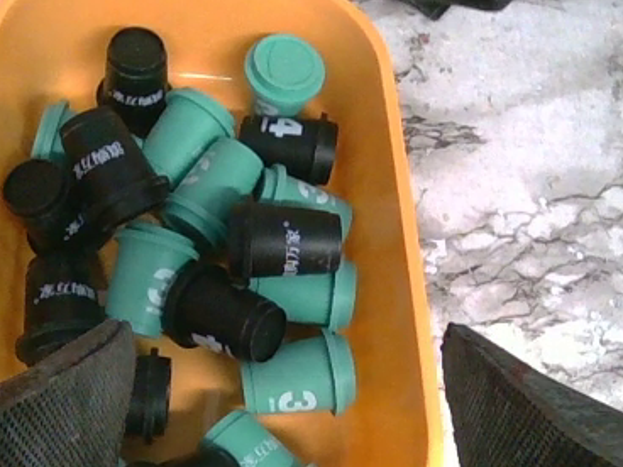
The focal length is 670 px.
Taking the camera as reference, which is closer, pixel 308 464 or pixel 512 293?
pixel 308 464

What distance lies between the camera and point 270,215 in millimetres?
256

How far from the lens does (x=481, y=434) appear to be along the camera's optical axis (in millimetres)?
118

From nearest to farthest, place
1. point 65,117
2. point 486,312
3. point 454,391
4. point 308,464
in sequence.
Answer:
point 454,391 → point 308,464 → point 65,117 → point 486,312

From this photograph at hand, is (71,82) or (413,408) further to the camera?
(71,82)

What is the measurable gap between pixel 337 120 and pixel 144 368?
147 millimetres

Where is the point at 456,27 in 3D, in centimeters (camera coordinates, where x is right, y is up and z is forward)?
(8.4, 12.0, 39.2)

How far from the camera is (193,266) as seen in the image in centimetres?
26.4

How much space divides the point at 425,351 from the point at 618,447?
159mm

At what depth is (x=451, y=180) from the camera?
349 mm

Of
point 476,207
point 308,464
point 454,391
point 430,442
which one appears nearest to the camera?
point 454,391

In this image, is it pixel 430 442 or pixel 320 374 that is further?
pixel 320 374

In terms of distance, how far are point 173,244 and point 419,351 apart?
103mm

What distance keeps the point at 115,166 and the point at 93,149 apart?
0.035 feet

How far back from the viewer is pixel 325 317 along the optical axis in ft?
0.900

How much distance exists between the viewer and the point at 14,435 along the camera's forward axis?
8.6cm

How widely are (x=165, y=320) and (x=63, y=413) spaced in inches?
6.09

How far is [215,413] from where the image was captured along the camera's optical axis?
0.274m

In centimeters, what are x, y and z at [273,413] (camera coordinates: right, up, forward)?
(-1.6, -7.6, 27.8)

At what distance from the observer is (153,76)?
28.6 centimetres

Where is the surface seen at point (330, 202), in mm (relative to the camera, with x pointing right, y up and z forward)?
(8, 14, 293)

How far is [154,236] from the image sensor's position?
259 mm

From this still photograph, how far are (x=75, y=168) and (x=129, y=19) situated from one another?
8.4 cm
